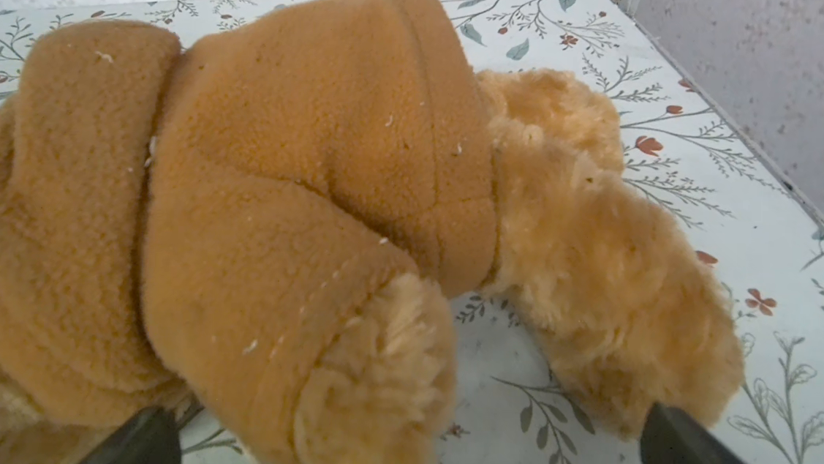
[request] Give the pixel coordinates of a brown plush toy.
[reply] (248, 184)
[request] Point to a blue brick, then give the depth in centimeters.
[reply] Not in this picture
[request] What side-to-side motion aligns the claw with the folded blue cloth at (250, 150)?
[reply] No folded blue cloth visible
